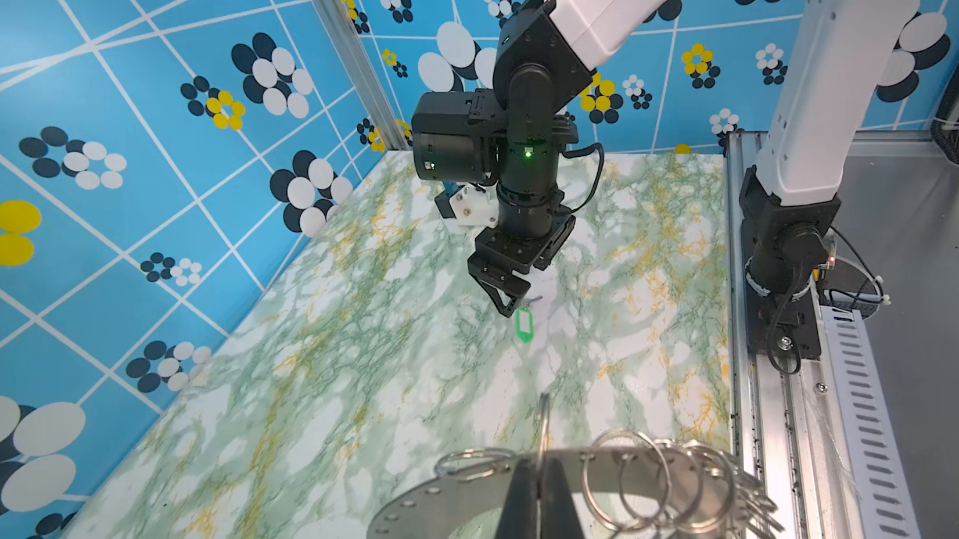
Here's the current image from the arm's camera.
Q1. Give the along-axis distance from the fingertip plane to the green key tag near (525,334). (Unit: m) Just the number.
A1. 0.350

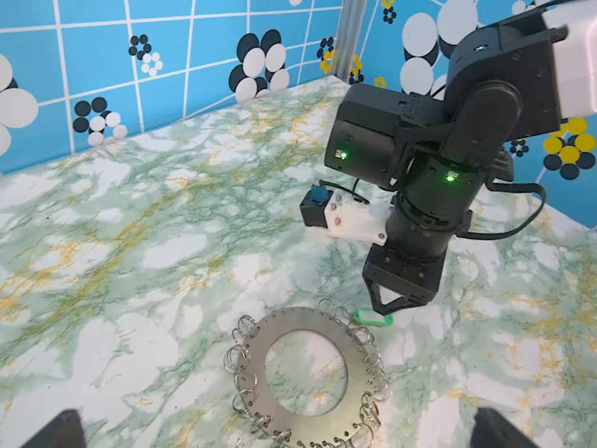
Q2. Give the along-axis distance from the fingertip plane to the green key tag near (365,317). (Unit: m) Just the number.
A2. 0.293

